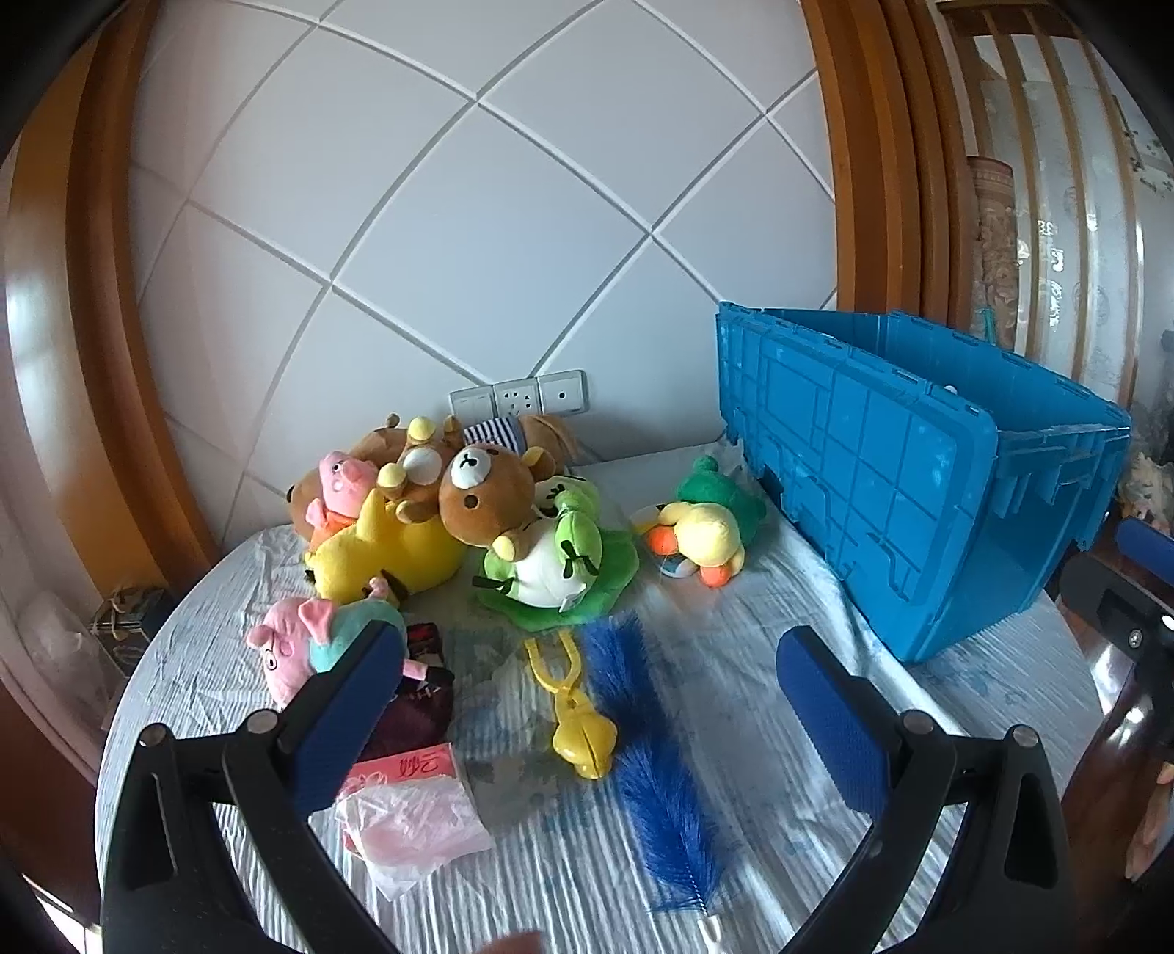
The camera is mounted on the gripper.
> To hold on to the pink pig with a single half-width crop, which side should I cut away, right or left?
Right.
> Compared with the yellow duck, which side edge of the frame is the pink pig closer to, left or right?
Left.
> One statement says the yellow plush is right of the image centre; another says it is left. Which should be accepted, the second or the first?
The second.
> Which way must the camera pan, right or left, for the yellow plush to arrive at the middle of the frame?
Left.
> If objects were handed over in order from the top of the image to the bottom, which of the yellow clip or the brown bear would be handed over last?
The yellow clip.
> A vertical line sweeps across the photo from right to left. Which does it reach last, the brown bear or the yellow duck?
The brown bear.
